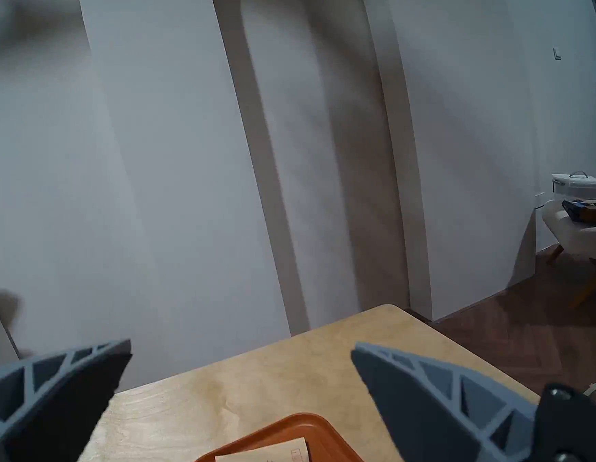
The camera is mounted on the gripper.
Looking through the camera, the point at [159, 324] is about 1.50 m away.
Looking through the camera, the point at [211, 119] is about 1.31 m away.
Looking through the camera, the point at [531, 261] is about 2.15 m away.
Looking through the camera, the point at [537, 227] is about 2.26 m away.
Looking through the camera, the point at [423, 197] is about 1.73 m away.
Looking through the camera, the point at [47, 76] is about 1.19 m away.
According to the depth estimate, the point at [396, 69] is 1.65 m from the camera.
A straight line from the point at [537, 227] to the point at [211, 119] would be 2.23 m long.
